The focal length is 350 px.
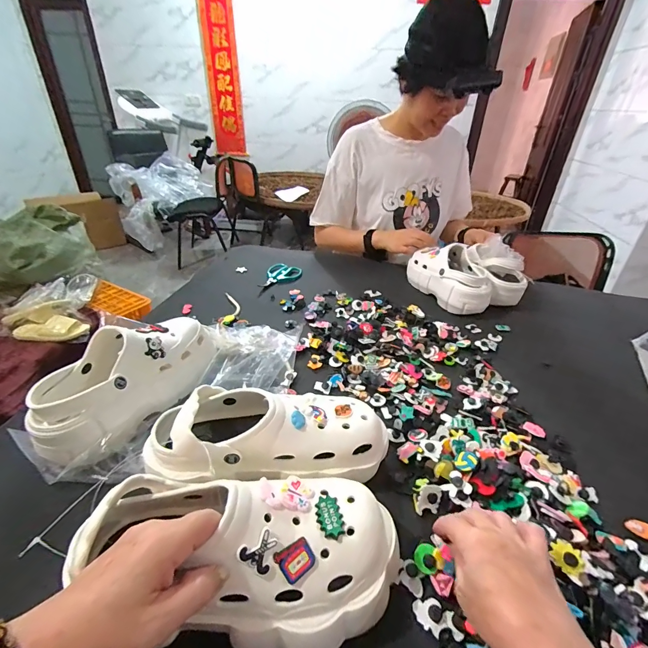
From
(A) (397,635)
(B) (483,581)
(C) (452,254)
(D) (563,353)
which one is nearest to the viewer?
(B) (483,581)

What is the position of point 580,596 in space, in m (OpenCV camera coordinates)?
(0.224, 0.239, 0.304)

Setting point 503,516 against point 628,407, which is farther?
point 628,407

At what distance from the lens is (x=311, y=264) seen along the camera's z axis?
0.957m

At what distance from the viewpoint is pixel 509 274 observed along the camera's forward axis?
80.2 centimetres

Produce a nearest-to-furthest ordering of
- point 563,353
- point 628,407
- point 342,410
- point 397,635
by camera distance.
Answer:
point 397,635
point 342,410
point 628,407
point 563,353

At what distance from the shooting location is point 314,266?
0.948 metres

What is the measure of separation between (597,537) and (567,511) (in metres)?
0.034

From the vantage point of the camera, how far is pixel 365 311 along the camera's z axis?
2.471ft

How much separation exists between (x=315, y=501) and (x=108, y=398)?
0.937ft

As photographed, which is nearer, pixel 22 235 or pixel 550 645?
pixel 550 645

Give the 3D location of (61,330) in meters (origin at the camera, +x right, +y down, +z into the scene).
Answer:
(-0.979, 0.023, 1.297)

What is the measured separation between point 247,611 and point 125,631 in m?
0.091

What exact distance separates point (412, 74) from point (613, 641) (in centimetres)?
99.5

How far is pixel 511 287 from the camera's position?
787mm

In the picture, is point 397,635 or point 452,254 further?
point 452,254

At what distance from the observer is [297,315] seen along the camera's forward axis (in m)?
0.737

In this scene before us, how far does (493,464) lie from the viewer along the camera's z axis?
39.7 cm

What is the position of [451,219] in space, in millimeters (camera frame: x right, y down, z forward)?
(414, -339, 1131)

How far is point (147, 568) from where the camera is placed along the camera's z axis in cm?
21.8

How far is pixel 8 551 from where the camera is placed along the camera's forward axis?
17.57 inches

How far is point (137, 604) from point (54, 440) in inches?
10.39

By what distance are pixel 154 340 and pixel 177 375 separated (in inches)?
2.46
